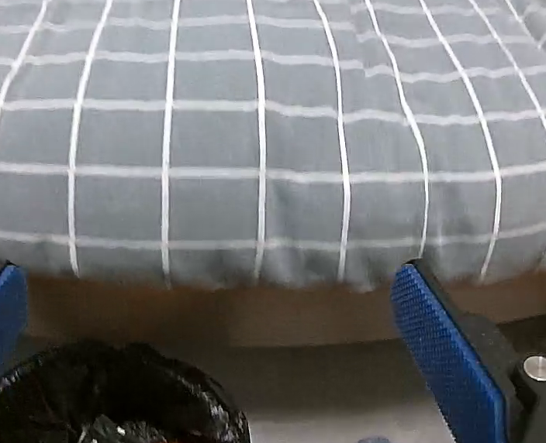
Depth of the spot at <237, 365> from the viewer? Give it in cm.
From the lens, the spot at <237, 365> is about 68.4 centimeters away.
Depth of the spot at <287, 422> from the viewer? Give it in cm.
From the lens, the spot at <287, 422> is about 64.7 centimeters away.
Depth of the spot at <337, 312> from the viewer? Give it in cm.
From the lens, the spot at <337, 312> is about 37.6 centimeters away.
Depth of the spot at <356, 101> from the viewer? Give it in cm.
From the lens, the spot at <356, 101> is about 26.7 centimeters away.
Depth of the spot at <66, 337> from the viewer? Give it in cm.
From the lens, the spot at <66, 337> is about 42.9 centimeters away.
